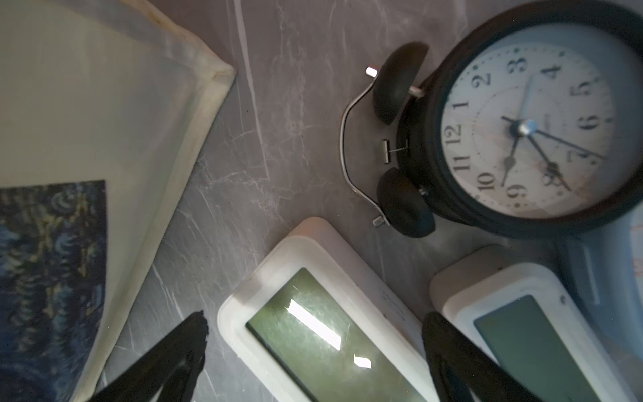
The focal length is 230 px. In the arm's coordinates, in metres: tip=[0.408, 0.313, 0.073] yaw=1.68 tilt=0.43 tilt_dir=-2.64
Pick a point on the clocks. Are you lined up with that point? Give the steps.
Clocks: pixel (312, 314)
Spot straight below the gripper: (320, 311)
Gap right in the picture ≈ -0.004 m
Gap up in the picture ≈ -0.002 m
Picture right, in the arm's axes = (cos(yaw), sin(yaw)) = (cos(1.68), sin(1.68)) = (-0.109, 0.994)
Picture up, in the arm's axes = (-sin(yaw), cos(yaw)) = (-0.994, -0.109)
Move = gap right * picture right + gap up * picture up = -0.004 * (-0.109, 0.994) + (-0.002) * (-0.994, -0.109) = (0.002, -0.004) m
New position = tip + move = (0.408, 0.313) + (0.002, -0.004) = (0.410, 0.309) m
Distance to move = sqrt(0.002^2 + (-0.004)^2) = 0.004 m
Lined up (within 0.02 m)? 0.004 < 0.02, so yes
